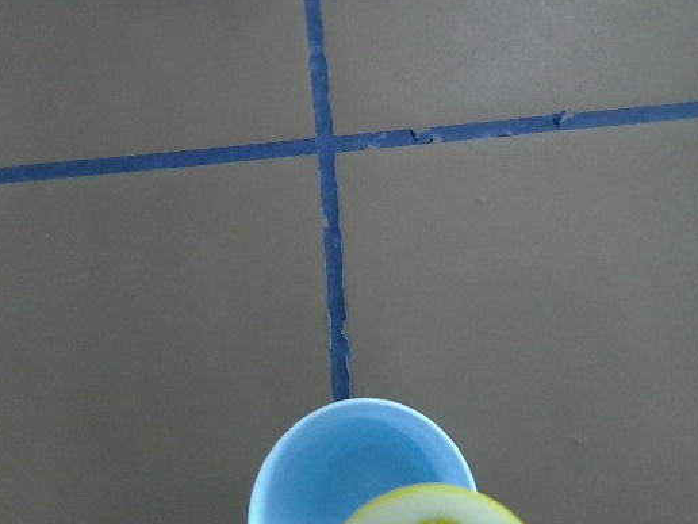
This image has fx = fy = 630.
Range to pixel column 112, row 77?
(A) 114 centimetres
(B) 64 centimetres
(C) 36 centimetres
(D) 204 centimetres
C
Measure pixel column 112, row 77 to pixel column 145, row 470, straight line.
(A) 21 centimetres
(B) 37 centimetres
A
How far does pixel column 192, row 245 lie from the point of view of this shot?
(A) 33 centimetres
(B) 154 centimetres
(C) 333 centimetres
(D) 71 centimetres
A
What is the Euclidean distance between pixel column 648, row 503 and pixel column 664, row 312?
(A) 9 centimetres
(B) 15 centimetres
A
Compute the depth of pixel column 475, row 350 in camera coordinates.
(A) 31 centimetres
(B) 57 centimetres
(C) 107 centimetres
A
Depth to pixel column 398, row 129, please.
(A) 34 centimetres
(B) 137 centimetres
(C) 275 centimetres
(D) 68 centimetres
A
